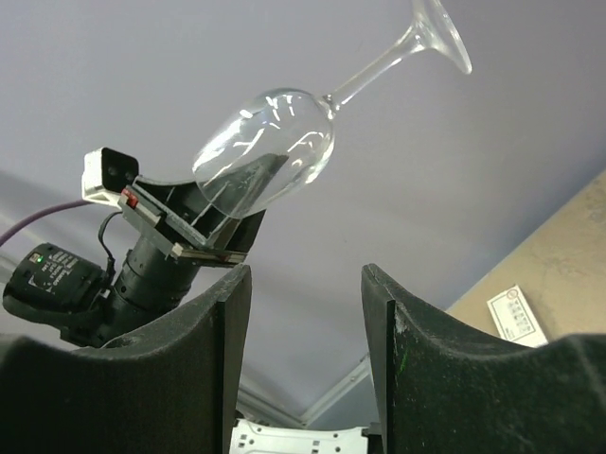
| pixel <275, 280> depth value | 27.0 inches |
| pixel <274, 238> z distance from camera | 25.7 inches |
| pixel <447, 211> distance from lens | 26.0 inches |
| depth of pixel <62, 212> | 25.6 inches |
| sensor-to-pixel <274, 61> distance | 21.5 inches |
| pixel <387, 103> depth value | 22.8 inches |
